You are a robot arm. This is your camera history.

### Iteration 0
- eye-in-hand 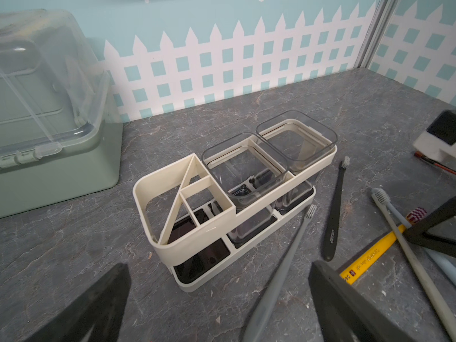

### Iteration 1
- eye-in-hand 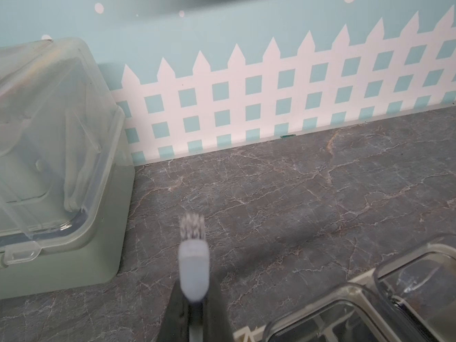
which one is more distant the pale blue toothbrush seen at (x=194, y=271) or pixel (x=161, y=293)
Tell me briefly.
I'd go with pixel (x=161, y=293).
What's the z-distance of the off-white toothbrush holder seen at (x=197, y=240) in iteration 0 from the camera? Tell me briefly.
Close to 156 mm.
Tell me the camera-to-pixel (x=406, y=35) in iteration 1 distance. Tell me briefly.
439 mm, roughly.
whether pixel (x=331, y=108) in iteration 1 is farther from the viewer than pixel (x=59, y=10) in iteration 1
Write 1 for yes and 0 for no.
1
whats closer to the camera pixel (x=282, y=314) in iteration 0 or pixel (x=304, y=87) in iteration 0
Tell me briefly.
Pixel (x=282, y=314) in iteration 0.
